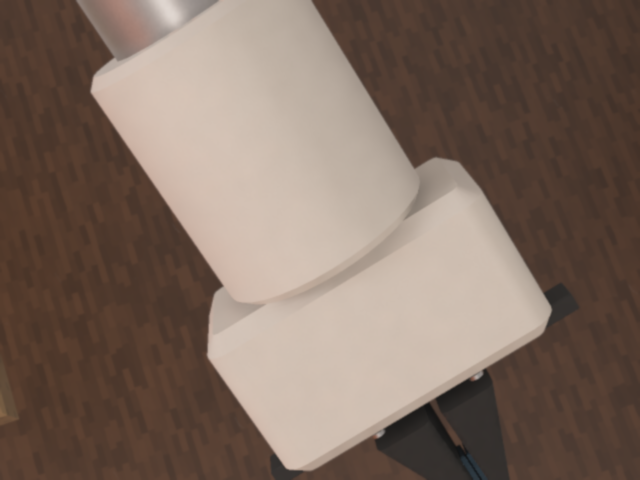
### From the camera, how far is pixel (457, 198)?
13.3 inches

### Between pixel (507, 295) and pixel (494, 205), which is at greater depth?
pixel (494, 205)

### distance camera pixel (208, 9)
12.4 inches

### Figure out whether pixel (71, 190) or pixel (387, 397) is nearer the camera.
pixel (387, 397)

